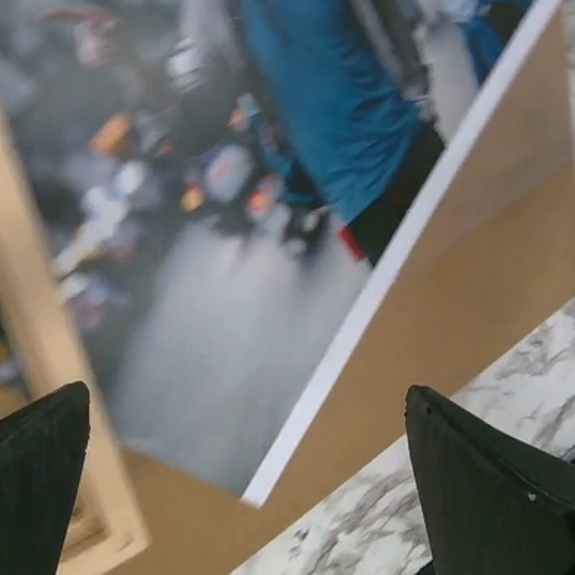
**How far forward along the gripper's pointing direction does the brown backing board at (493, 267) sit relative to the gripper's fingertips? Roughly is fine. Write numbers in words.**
One hundred ninety-four millimetres

